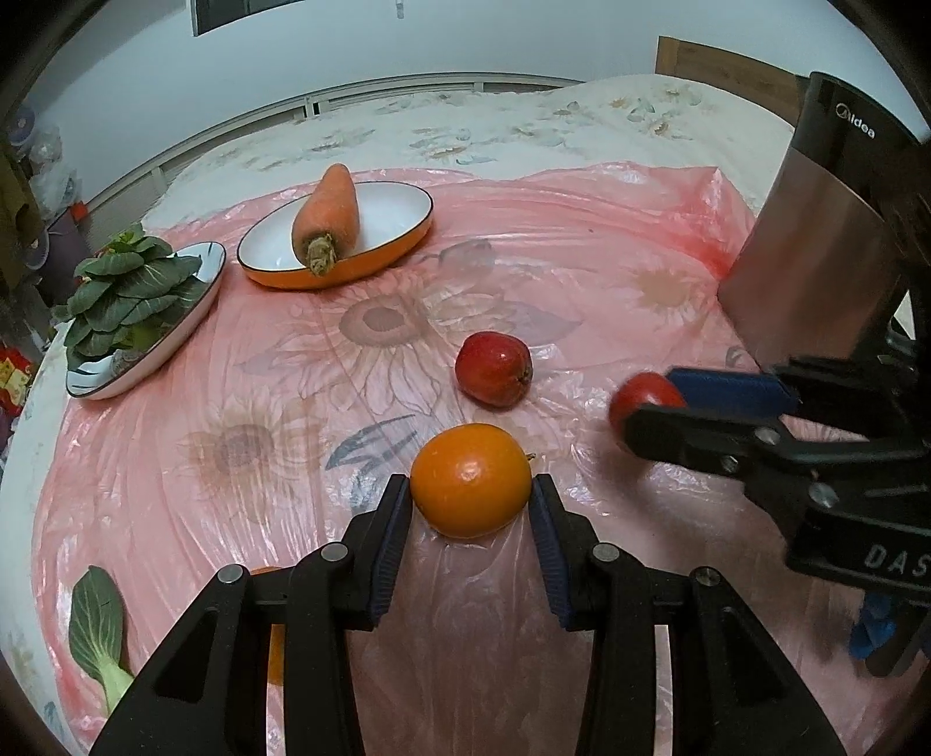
[request] Is the red fruit at [493, 363]'s width bigger than 2 centimeters?
[reply] yes
[request] What width must the gripper clear to close on the orange at [470, 476]?
[reply] About 3.9 centimeters, judging by the image.
[request] If you measured from the camera, would the orange at [470, 476] or the red fruit at [493, 363] be closer?
[reply] Looks like the orange.
[request] distance the red fruit at [493, 363] and the orange at [470, 476]
[reply] My estimate is 5.9 centimeters.
